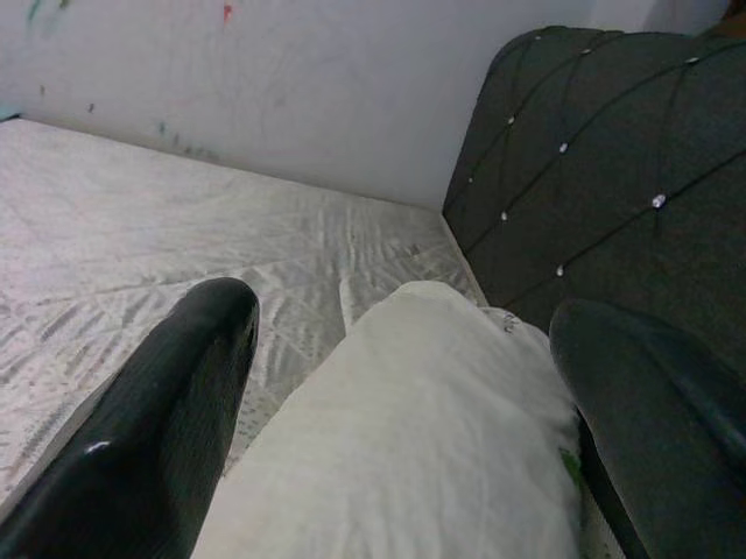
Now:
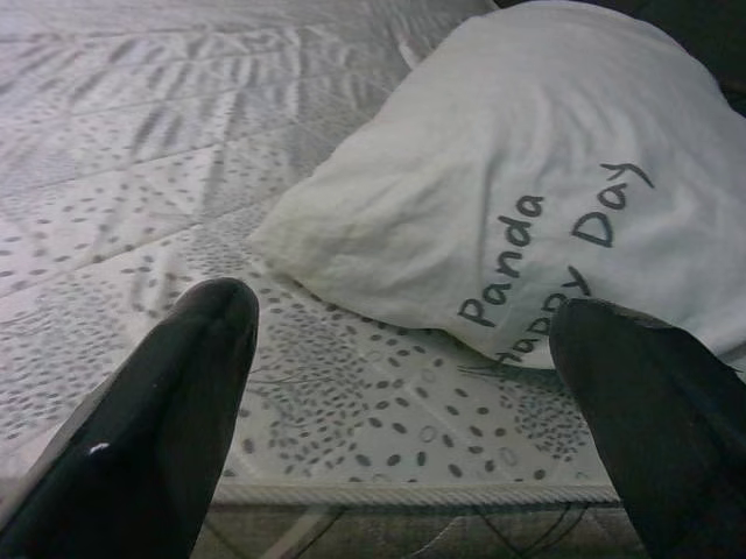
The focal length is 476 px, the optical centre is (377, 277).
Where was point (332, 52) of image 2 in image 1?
[267, 304]
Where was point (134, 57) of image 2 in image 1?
[68, 331]
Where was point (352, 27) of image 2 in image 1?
[299, 266]
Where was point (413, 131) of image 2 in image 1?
[226, 543]
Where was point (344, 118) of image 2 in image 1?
[248, 401]
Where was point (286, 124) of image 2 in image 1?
hidden
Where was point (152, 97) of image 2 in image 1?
[64, 388]
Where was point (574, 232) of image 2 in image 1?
out of view
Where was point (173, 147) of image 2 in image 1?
hidden
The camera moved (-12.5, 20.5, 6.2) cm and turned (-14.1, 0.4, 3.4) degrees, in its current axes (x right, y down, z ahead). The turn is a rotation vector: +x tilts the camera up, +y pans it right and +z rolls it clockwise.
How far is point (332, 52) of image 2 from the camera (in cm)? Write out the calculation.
Match in image 1: (267, 304)
Lens distortion: small
Without the rotation = (267, 304) rotated by (14.1, -0.4, -3.4) degrees = (260, 193)
Shift in y = 193 − 52 = 141 px
Pixels from centre = 193 − 277 = -84 px
Depth = (focal length × move down − pixels from centre × move ahead) / shift = (476 × 20.5 − (-84) × 6.2) / 141 = (9758 − (-520.8)) / 141 = 10278.8 / 141 = 72.9 cm
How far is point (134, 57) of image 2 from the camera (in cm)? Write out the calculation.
Match in image 1: (68, 331)
Lens distortion: small
Without the rotation = (68, 331) rotated by (14.1, -0.4, -3.4) degrees = (64, 232)
Shift in y = 232 − 57 = 175 px
Pixels from centre = 232 − 277 = -45 px
Depth = (focal length × move down − pixels from centre × move ahead) / shift = (476 × 20.5 − (-45) × 6.2) / 175 = (9758 − (-279)) / 175 = 10037 / 175 = 57.4 cm
